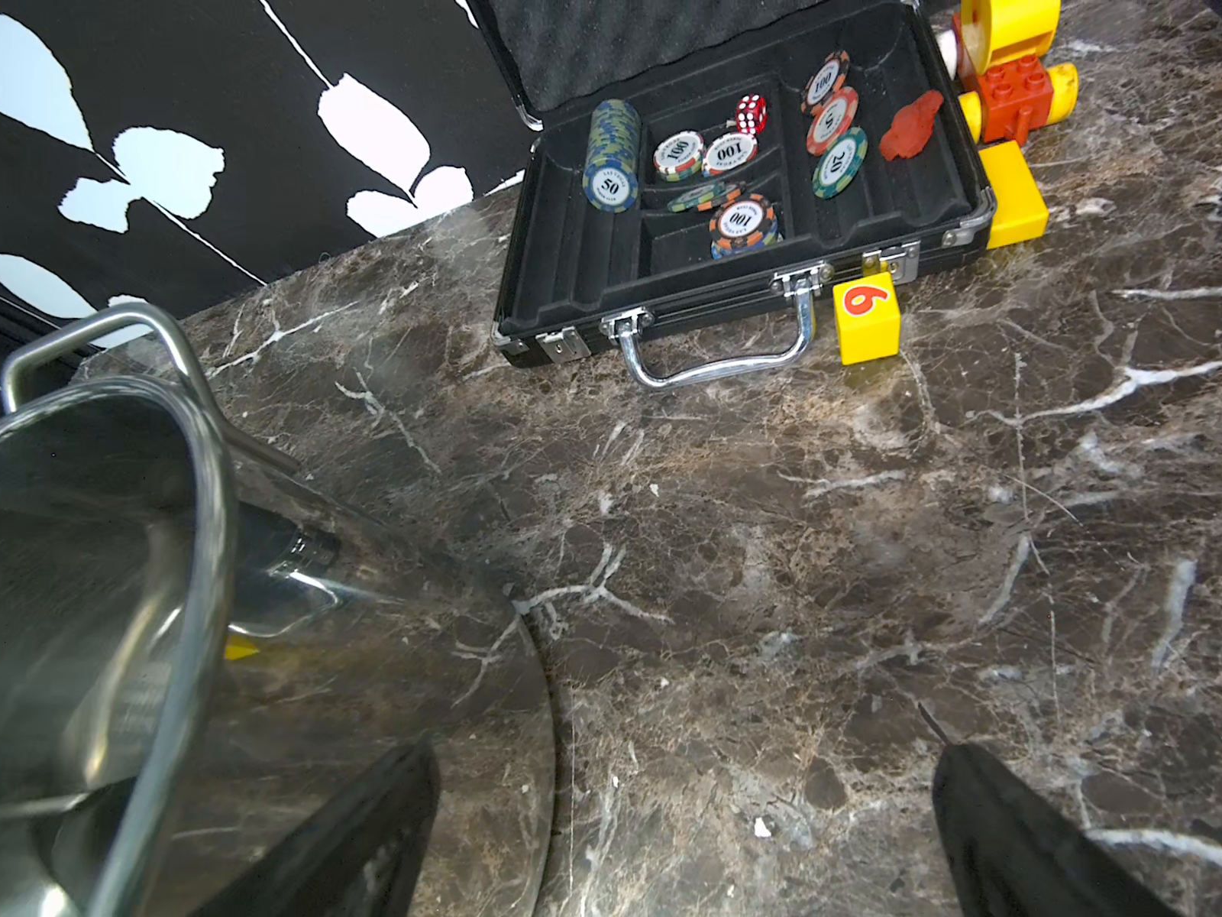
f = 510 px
I'm wondering whether the yellow cube at (866, 303) is less wide than 0.5 inches.
a: Yes
b: No
-> b: No
what depth is the yellow cube at (866, 303) at
a: 21.3 inches
b: 9.7 inches
-> b: 9.7 inches
Work out how far the yellow cube at (866, 303) is from the yellow numbered block at (1019, 221).
a: 3.4 inches
b: 5.2 inches
c: 7.9 inches
-> a: 3.4 inches
